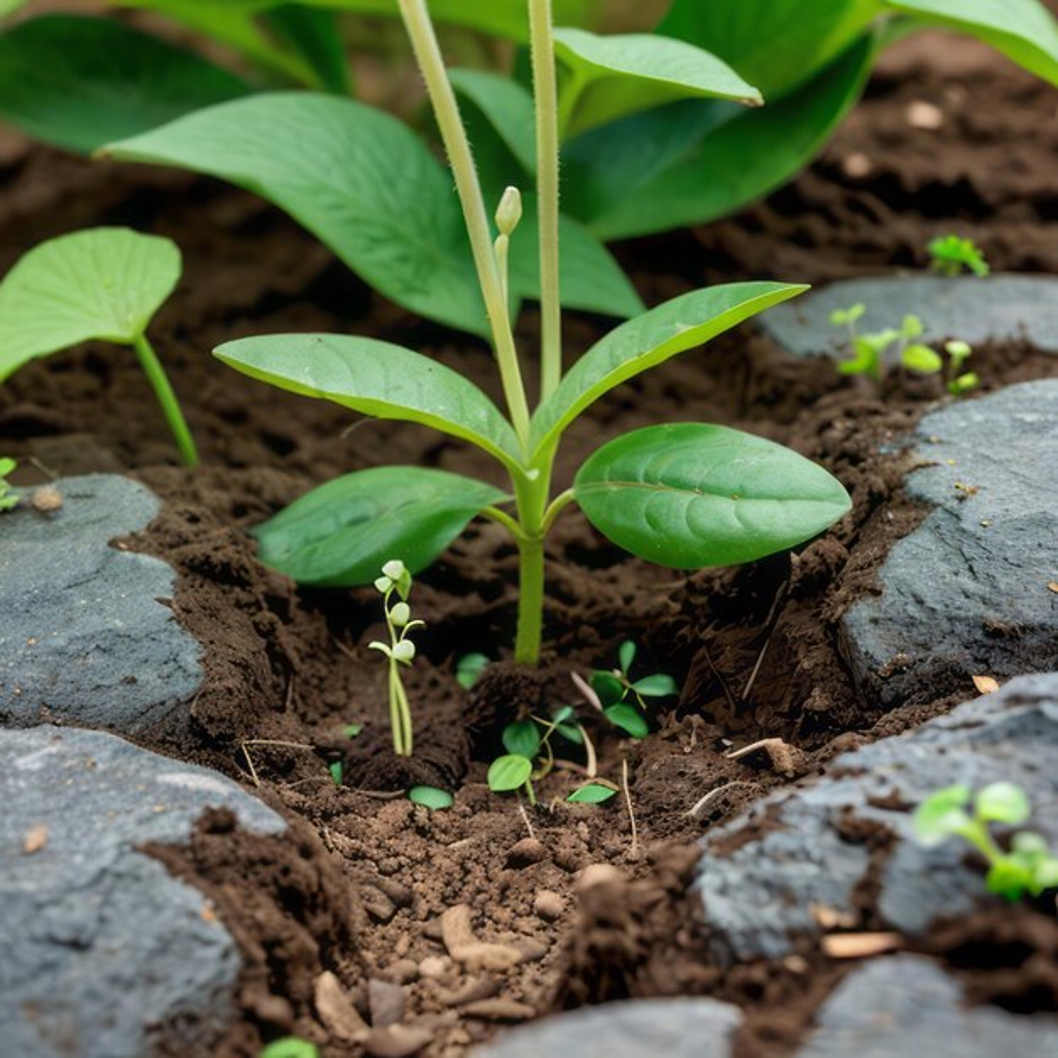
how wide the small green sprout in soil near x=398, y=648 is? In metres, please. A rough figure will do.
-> 0.01 m.
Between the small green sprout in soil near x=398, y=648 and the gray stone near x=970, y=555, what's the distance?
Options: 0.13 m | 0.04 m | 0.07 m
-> 0.13 m
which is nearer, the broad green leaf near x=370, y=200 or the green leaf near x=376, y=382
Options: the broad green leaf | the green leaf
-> the green leaf
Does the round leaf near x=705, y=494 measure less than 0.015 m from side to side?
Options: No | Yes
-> No
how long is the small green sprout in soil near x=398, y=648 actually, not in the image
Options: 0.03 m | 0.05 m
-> 0.05 m
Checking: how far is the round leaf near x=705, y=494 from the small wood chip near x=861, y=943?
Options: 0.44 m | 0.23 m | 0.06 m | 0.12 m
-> 0.12 m
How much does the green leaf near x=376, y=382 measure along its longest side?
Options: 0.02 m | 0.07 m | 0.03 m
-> 0.07 m
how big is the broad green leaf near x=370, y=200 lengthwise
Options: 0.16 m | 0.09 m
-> 0.16 m
